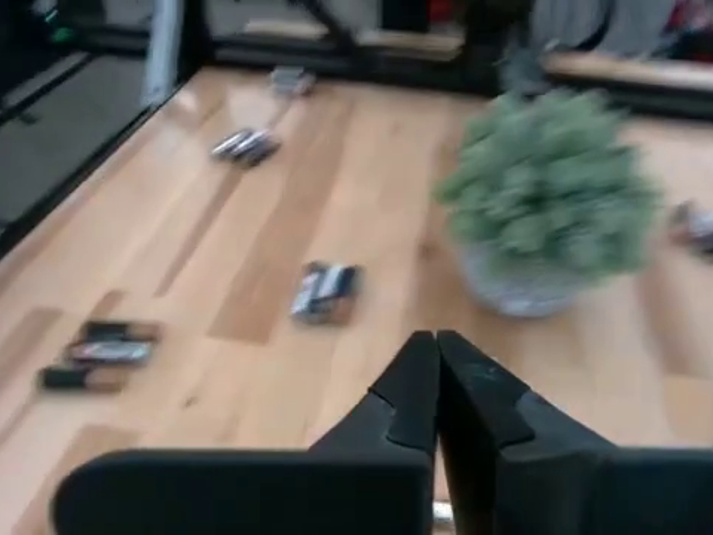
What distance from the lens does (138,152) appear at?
509 millimetres

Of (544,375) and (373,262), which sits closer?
(544,375)

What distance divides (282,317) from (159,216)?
166 millimetres

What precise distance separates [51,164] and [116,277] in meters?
0.19

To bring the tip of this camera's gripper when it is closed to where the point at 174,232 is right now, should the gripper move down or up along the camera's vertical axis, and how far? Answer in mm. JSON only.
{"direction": "up", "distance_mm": 49}

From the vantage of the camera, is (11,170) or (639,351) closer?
(639,351)

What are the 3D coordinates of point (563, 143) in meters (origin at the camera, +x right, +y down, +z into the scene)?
(0.119, -0.071, 0.270)

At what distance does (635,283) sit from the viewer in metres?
0.38

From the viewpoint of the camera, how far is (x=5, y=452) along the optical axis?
0.28 metres

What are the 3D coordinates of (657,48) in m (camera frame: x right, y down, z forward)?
(1.367, -0.997, 2.103)

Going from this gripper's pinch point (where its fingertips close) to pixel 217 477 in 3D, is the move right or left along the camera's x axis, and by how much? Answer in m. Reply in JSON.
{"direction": "left", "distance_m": 0.027}

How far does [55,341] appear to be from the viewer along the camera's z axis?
341 mm

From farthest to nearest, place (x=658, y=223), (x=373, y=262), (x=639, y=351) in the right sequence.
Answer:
(x=658, y=223), (x=373, y=262), (x=639, y=351)

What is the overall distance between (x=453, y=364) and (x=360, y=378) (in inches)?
9.47

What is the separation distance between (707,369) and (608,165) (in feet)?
0.55

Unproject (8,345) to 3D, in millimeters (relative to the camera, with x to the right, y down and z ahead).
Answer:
(-236, 53, 338)

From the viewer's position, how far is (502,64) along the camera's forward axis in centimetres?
57.5

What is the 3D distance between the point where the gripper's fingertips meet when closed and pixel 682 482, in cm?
7.6

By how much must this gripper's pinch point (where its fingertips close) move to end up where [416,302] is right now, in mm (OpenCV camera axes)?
(29, 7, 255)

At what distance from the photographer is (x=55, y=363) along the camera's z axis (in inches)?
12.92

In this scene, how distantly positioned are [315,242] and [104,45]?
1.605ft

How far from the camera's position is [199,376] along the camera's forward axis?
319mm

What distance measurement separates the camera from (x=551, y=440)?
0.06 meters

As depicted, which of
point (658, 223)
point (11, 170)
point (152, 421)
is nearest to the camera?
point (152, 421)

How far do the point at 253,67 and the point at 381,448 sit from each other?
0.66 m

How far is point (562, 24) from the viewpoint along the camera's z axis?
1298 millimetres

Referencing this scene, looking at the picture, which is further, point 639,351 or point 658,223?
point 658,223
